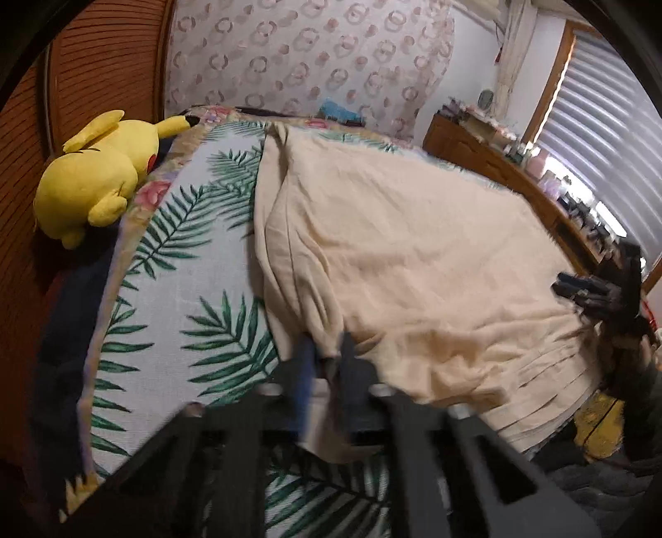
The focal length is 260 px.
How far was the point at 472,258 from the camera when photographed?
21.8 centimetres

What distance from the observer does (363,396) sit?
79 mm

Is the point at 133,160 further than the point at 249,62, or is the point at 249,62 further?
the point at 249,62

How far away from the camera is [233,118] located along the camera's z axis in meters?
1.04

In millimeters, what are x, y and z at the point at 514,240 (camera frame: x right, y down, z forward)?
(260, -49, 285)

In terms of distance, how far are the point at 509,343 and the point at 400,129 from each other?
2.33 m

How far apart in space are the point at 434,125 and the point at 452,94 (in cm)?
38.9

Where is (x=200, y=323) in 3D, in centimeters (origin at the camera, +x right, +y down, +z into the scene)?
(-6.9, 2.6, 12.4)

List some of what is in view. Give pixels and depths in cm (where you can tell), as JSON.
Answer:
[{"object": "palm-leaf bedspread", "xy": [186, 269], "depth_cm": 14.3}, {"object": "slatted wooden door", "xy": [83, 83]}, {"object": "yellow plush toy", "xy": [95, 178]}, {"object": "beige garment", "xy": [414, 248], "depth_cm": 19.4}]

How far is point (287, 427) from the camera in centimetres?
6.6

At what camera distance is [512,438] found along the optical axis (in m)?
0.10

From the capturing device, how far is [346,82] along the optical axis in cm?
161.5

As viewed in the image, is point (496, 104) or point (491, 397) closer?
point (491, 397)

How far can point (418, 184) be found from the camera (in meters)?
0.29

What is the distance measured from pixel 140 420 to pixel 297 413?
0.08 m

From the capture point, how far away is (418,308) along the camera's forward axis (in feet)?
0.50

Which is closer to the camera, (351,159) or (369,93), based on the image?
(351,159)

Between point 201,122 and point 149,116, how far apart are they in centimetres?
26.4
